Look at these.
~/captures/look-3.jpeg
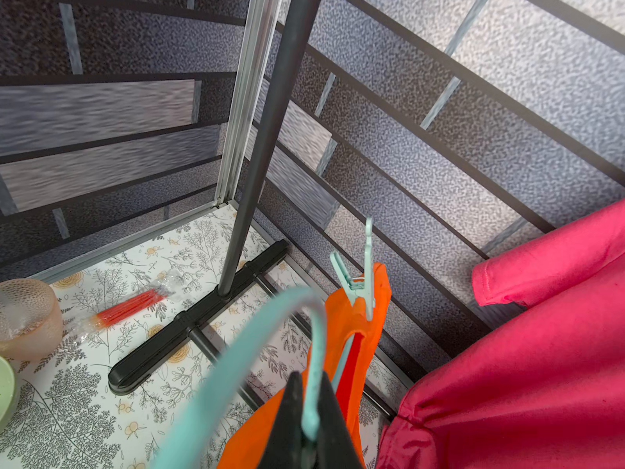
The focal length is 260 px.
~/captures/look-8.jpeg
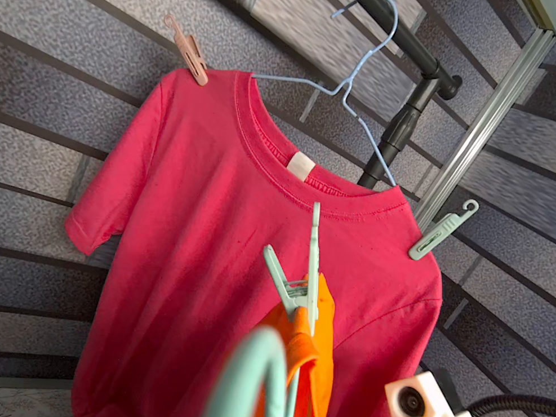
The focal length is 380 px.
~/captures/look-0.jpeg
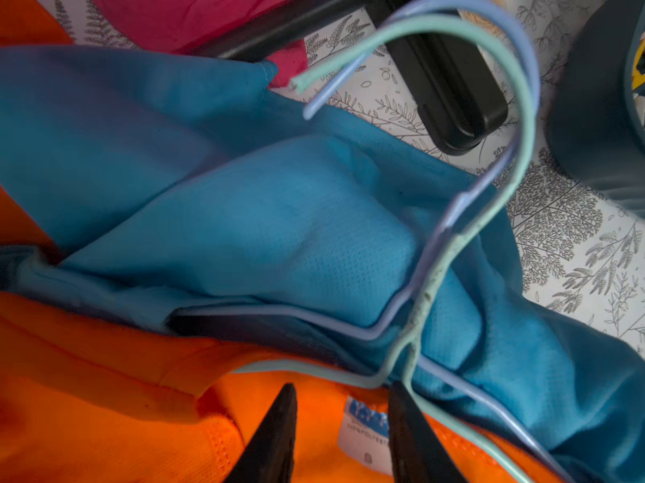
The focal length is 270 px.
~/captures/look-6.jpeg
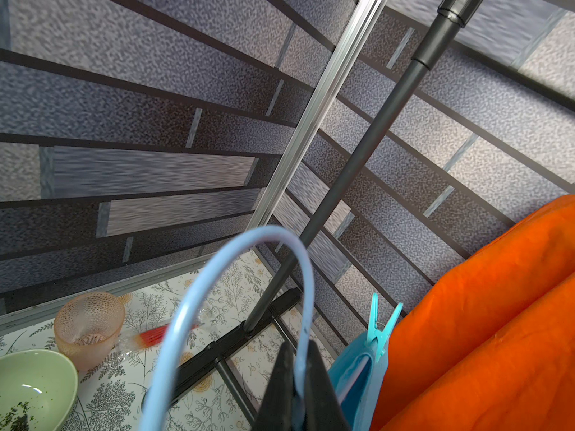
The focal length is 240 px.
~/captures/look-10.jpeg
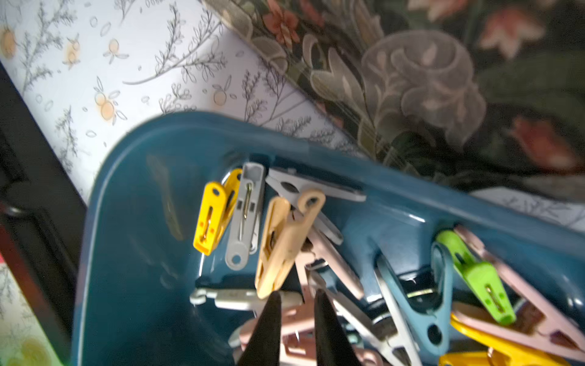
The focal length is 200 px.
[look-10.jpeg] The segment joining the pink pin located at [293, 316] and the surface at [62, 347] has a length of 15.3 cm.
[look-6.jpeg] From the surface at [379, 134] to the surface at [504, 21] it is 31.8 cm.
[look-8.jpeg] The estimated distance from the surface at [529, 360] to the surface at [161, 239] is 66.0 cm.
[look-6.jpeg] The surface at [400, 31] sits 45.7 cm from the camera.
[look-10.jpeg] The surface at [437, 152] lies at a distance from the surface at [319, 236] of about 7.1 cm.
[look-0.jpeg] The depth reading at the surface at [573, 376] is 8.7 cm.
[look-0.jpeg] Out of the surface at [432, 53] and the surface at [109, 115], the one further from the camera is the surface at [432, 53].
